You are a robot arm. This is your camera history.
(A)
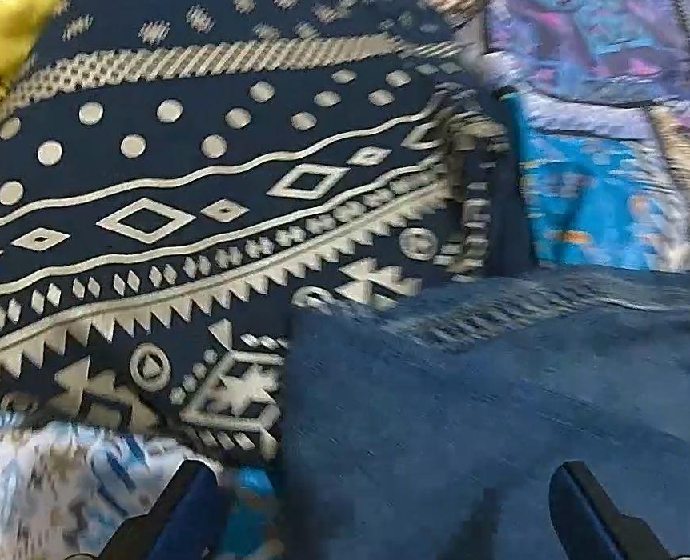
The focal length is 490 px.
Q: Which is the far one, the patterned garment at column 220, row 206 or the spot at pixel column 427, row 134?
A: The spot at pixel column 427, row 134
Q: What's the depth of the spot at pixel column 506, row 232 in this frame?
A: About 184 mm
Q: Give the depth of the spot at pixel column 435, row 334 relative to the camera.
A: About 155 mm
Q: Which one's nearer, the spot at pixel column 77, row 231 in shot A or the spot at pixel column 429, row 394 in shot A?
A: The spot at pixel column 77, row 231 in shot A
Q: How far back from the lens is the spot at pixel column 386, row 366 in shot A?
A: About 143 mm
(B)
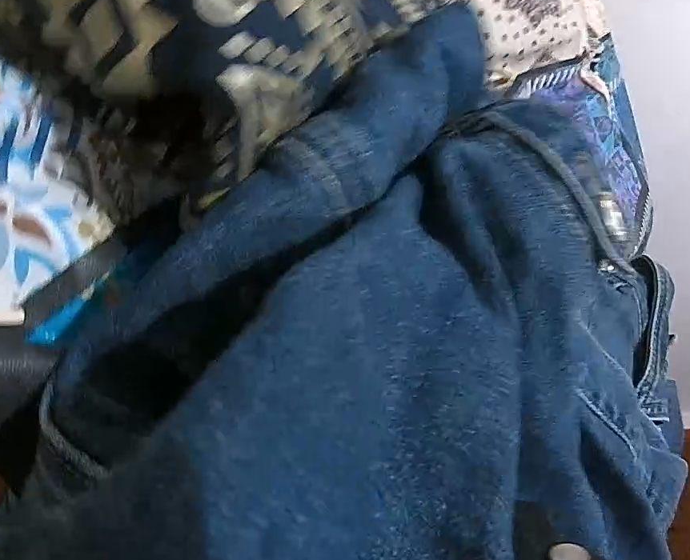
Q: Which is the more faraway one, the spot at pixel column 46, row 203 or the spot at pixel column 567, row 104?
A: The spot at pixel column 567, row 104
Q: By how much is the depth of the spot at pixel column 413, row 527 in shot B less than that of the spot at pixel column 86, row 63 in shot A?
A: 70 mm
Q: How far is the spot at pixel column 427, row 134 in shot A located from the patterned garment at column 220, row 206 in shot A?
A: About 94 mm
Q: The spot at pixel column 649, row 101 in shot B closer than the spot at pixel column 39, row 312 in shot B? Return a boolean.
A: False
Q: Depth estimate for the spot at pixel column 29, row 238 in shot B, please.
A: About 94 mm
